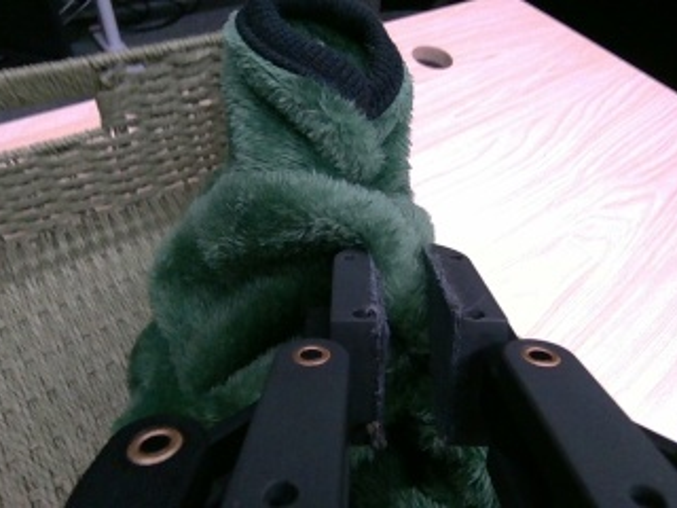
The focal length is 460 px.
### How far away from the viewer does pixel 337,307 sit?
8.1 cm

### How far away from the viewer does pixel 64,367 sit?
27.2 cm

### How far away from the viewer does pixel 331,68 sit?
12.9 cm

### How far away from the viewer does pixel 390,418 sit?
10.2 cm

